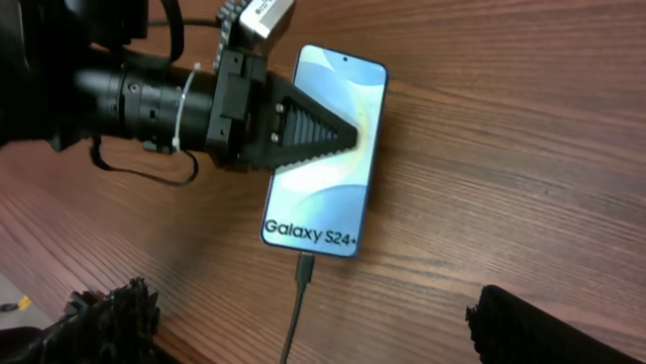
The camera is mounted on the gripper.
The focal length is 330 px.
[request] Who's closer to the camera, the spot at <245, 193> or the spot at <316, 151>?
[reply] The spot at <316, 151>.
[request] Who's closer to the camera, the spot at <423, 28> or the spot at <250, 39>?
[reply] The spot at <250, 39>.
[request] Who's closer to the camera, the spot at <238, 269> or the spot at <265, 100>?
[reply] The spot at <265, 100>.
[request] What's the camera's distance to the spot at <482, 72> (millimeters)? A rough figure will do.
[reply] 319 mm.
